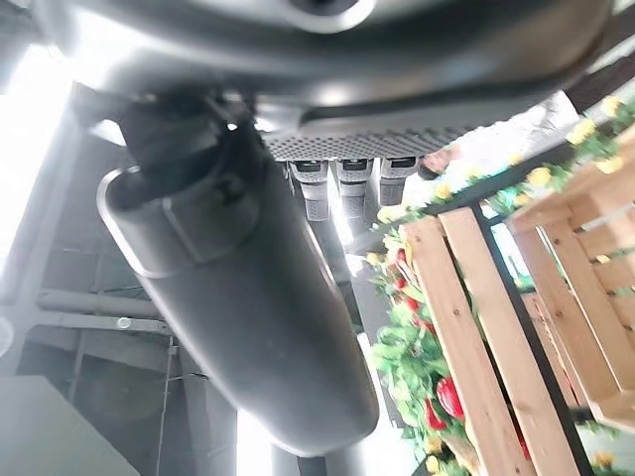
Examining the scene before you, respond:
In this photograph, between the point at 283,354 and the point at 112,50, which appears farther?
the point at 283,354

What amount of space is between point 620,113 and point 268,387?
591 millimetres

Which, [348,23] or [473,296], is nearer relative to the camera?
[348,23]

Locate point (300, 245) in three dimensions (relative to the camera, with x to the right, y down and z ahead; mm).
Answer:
(-4, 0, 67)

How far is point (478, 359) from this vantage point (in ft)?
1.703

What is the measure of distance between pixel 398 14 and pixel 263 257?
1.75 inches

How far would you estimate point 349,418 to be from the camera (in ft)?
0.269

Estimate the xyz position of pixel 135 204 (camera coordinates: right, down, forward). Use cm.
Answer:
(-3.0, -0.7, 5.0)

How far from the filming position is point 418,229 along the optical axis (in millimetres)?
582

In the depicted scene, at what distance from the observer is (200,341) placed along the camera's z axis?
6.1 cm

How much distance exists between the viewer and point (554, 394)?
0.492 metres

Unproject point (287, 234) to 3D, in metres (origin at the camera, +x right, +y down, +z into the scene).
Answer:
(-0.006, -0.002, 0.064)

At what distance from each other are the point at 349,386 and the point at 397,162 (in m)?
0.103

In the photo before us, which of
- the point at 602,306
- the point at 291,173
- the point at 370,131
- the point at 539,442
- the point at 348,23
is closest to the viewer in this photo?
the point at 348,23

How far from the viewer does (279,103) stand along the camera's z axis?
5.5 cm

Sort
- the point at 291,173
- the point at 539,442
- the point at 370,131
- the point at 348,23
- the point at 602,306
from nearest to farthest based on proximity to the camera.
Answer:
the point at 348,23, the point at 370,131, the point at 291,173, the point at 539,442, the point at 602,306

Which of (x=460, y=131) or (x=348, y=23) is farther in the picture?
(x=460, y=131)

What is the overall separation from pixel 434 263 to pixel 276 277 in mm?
550

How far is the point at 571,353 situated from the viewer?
63.4 centimetres

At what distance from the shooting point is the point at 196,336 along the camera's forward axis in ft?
0.199

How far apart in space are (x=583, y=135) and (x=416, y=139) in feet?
1.763

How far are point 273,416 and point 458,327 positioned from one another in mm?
540

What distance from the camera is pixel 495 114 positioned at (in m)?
0.056
